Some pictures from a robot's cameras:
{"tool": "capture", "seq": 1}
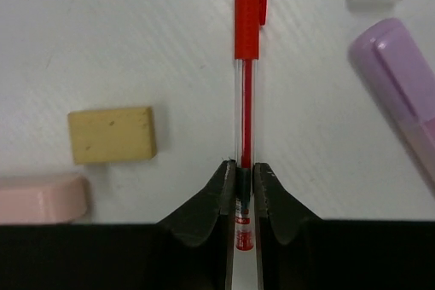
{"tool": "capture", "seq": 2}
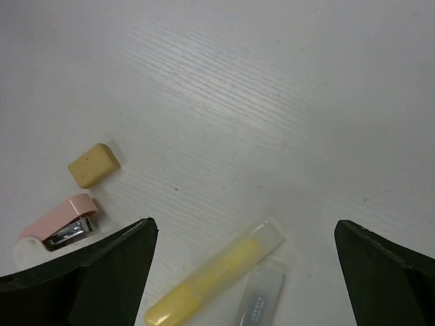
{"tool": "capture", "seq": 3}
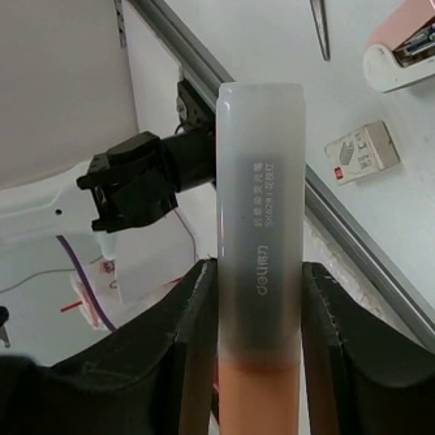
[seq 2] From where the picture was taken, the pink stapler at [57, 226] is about 21.9 cm away.
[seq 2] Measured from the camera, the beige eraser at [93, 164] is 22.9 cm away.
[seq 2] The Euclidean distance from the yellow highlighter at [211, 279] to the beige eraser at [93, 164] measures 12.4 cm.
